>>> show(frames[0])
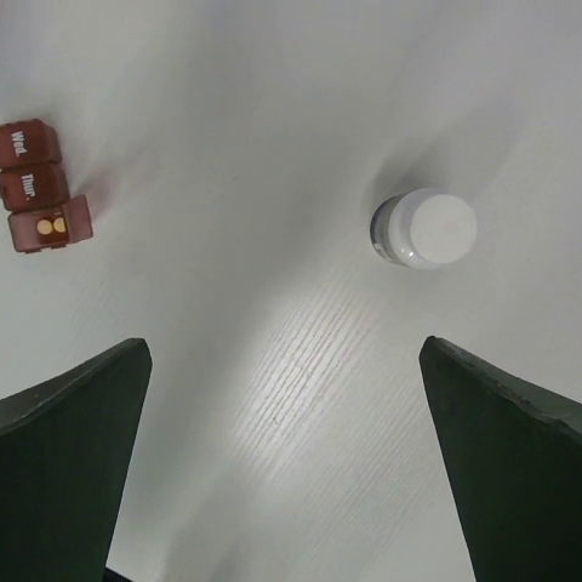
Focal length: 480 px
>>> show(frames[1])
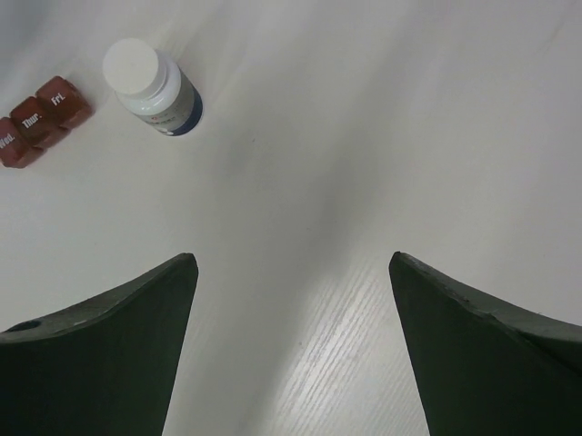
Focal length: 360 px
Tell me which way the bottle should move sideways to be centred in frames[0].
left

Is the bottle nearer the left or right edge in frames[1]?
left

